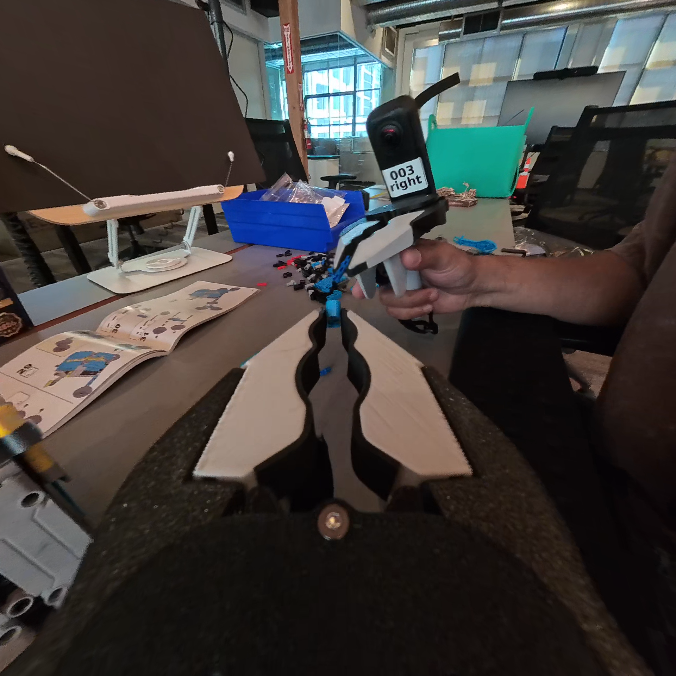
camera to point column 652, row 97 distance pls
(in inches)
180.4
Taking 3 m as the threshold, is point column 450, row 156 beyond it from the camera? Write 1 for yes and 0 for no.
0
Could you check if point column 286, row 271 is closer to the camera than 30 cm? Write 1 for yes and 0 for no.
0
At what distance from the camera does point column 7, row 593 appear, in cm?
12.3
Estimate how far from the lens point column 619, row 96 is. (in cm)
475.6
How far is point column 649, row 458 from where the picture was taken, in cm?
20.9
